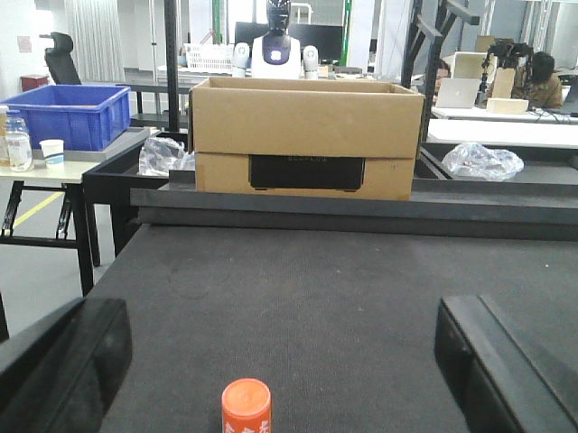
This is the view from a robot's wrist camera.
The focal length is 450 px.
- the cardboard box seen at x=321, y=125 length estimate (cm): 45
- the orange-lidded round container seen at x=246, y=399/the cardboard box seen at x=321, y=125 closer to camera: orange-lidded round container
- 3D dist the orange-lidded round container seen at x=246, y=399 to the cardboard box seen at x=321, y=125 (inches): 24
